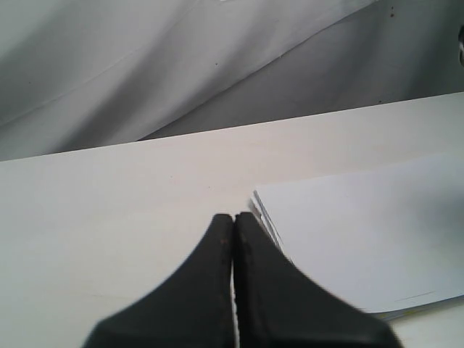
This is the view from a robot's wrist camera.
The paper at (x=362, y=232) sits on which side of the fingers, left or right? right
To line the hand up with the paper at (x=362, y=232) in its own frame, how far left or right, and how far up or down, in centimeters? 15.1 centimeters right, then 15.4 centimeters down
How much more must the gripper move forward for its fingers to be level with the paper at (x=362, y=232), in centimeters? 25.7 centimeters
